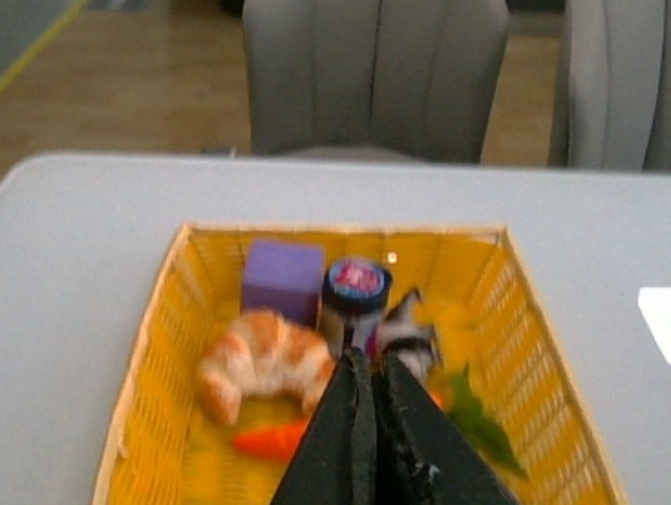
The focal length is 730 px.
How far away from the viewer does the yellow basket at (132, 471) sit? 41.8 cm
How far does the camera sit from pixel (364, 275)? 52.6 cm
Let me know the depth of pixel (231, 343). 50.7 cm
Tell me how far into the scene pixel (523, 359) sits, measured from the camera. 53.5 cm
